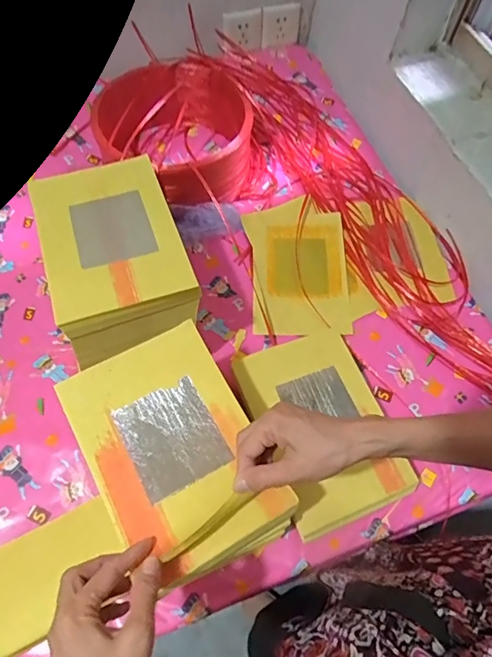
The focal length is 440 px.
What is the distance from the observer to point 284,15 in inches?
39.91

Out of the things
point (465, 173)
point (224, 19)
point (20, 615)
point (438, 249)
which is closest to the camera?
point (20, 615)

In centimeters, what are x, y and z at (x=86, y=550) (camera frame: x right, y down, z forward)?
(-19.3, 26.9, 53.6)

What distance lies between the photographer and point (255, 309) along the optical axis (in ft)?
2.33

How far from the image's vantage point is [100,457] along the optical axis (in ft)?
1.47

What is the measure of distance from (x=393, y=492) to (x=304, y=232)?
0.46 metres

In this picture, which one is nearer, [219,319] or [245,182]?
[219,319]

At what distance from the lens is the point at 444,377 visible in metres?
0.67

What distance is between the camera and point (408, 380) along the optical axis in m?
0.66

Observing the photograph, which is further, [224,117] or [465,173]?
[224,117]

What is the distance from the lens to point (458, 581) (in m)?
0.38

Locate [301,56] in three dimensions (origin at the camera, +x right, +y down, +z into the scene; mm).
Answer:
(129, -628, 1025)

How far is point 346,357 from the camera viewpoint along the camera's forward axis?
2.053 ft

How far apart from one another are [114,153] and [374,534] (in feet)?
2.22

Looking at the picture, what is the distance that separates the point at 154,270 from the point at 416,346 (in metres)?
0.42

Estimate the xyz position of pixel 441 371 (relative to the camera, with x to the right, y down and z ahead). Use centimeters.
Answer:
(29.7, 6.5, 67.1)

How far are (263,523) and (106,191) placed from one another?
0.44 metres

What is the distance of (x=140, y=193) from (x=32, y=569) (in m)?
0.48

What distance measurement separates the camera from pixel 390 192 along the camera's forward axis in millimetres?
830

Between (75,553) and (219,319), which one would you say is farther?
(219,319)

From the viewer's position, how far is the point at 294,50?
103.5cm

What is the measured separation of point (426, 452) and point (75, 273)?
411mm

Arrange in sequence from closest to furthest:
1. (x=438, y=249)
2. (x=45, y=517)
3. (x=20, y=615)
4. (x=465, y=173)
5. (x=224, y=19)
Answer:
(x=20, y=615), (x=45, y=517), (x=465, y=173), (x=438, y=249), (x=224, y=19)
